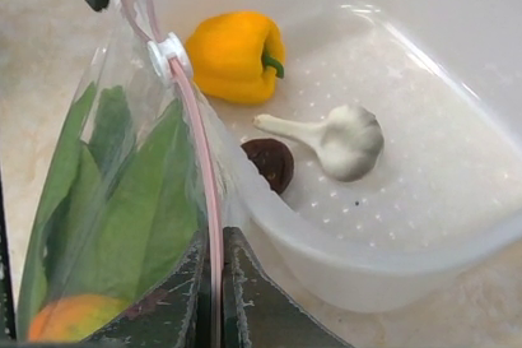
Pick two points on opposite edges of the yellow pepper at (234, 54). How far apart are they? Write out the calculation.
Physical size ≈ 7.6 cm
Opposite edges: (234, 13), (234, 102)
Apparent size = 102 - 13 = 89 px
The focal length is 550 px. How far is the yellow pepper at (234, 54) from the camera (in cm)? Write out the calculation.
Depth = focal length * physical size / apparent size = 550 * 7.6 / 89 = 47.0 cm
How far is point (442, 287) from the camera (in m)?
0.401
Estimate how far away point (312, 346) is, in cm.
7.5
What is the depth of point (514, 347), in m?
0.374
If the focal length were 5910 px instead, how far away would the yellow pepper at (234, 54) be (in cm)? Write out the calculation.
Depth = focal length * physical size / apparent size = 5910 * 7.6 / 89 = 504.7 cm
